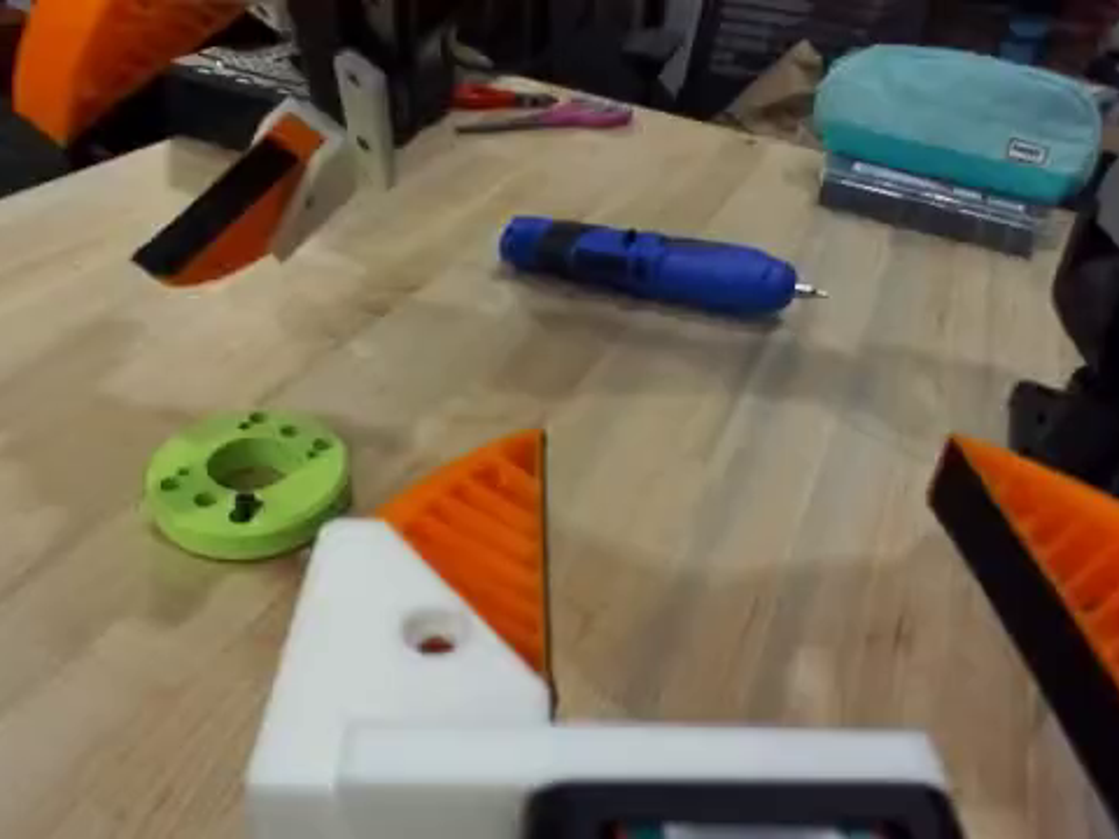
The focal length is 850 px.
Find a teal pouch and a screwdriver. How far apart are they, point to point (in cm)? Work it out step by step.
Teal pouch: pixel (975, 120), depth ≈ 72.2 cm
Screwdriver: pixel (721, 278), depth ≈ 56.4 cm
Gap in the image plane ≈ 29.7 cm
Depth gap = 72.2 - 56.4 = 15.8 cm
Total distance = √(gap in the image plane² + depth gap²) = √(29.7² + 15.8²) = 33.6 cm
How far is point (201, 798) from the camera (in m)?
0.29
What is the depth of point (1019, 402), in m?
0.53
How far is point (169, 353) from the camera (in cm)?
48.6
